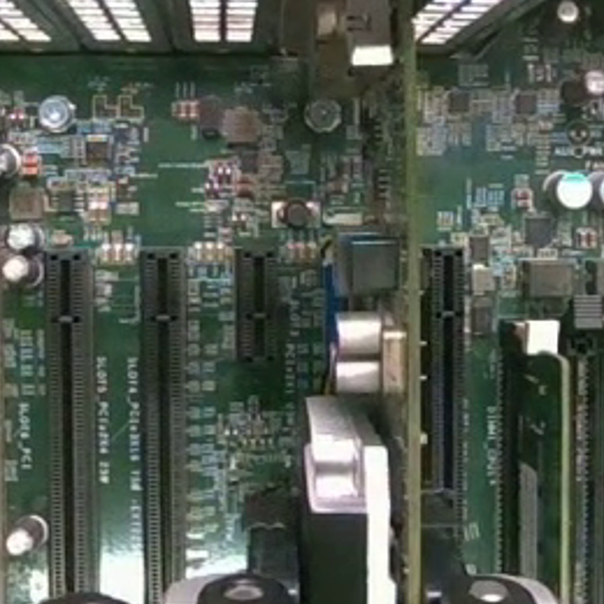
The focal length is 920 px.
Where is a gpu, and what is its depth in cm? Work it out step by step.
Location: (338, 549)
Endpoints: (305, 581), (393, 581)
Apparent size = 393 - 305 = 88 px
Actual size ≈ 1.1 cm
Depth = focal length · actual size / apparent size = 920 · 1.1 / 88 = 11.5 cm
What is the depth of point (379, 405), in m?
0.139
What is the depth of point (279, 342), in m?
0.204
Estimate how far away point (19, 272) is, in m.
0.190
